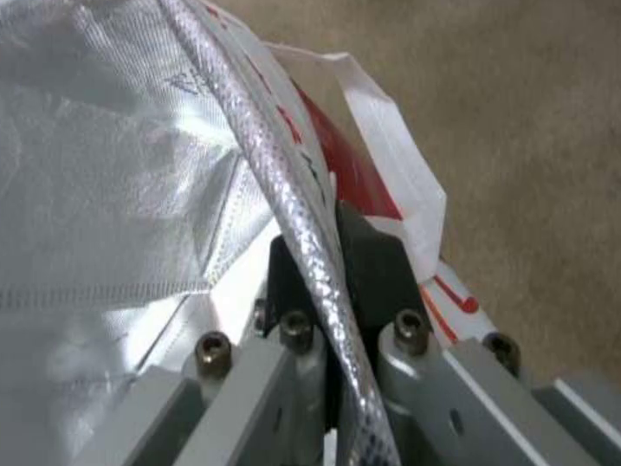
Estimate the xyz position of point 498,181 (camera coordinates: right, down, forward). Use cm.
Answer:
(27.5, -5.7, 62.5)

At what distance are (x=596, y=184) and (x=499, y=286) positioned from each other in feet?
0.640

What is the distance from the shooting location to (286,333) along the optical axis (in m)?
0.095

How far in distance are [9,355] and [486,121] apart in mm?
670

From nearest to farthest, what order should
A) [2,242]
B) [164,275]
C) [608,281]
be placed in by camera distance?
[2,242] → [164,275] → [608,281]

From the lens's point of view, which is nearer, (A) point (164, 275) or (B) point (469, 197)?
(A) point (164, 275)

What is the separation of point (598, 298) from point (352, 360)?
0.550m

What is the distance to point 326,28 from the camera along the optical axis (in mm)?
887

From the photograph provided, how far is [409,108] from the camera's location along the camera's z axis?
0.726 meters

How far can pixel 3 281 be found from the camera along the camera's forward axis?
195mm

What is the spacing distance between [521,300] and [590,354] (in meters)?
0.080

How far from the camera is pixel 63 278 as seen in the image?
0.209 m

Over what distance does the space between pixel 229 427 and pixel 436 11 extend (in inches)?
35.08

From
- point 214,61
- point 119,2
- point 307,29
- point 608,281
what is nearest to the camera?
point 214,61

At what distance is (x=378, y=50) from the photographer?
816mm

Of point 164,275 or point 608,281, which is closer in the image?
point 164,275

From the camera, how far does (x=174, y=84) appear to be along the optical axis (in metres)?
0.167

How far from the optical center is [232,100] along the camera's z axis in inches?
4.19

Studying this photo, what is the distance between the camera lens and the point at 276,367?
8.1cm

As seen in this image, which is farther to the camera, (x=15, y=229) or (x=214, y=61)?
(x=15, y=229)

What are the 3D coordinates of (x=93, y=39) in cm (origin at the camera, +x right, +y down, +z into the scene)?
(-8.0, -5.3, 14.8)

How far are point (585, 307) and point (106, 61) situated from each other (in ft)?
1.835

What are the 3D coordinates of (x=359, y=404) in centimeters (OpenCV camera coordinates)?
(1.0, 2.7, 8.9)
